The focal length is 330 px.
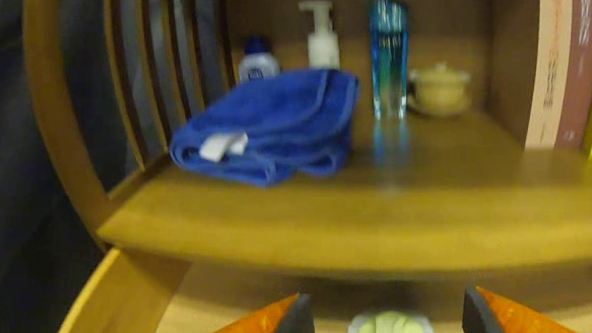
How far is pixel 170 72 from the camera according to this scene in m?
0.41

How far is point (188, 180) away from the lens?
35.6 centimetres

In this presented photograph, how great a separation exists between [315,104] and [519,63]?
0.826 feet

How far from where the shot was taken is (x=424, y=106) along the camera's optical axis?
42.2 cm

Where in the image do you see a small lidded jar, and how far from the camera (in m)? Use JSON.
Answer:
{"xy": [440, 88], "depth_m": 0.393}

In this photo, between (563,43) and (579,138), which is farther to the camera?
(579,138)

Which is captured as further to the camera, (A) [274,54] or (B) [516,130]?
(A) [274,54]

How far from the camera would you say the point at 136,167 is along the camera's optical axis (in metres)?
0.38

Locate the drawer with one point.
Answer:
(107, 313)

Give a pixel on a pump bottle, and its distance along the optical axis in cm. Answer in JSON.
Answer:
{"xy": [321, 37], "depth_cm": 44.8}

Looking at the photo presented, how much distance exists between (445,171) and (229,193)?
0.692 feet

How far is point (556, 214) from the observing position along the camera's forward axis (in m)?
0.20

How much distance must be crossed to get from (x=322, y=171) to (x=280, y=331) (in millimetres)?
222

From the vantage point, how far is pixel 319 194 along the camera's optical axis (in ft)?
0.96

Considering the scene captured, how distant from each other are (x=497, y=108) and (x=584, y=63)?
0.17 metres

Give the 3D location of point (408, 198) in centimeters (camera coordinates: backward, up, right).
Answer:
(-26.7, -3.1, 9.4)

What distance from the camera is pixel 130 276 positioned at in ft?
0.96

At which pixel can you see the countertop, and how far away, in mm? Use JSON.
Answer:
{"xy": [399, 221], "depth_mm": 242}

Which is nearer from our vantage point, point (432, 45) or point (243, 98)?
point (243, 98)

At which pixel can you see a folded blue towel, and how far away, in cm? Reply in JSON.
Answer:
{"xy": [269, 135], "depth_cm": 32.0}

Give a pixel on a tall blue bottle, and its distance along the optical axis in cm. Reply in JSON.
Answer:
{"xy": [388, 56], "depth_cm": 41.9}

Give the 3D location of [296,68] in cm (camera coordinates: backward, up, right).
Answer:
(-51.8, 18.0, -0.6)

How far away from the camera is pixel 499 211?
0.23 m
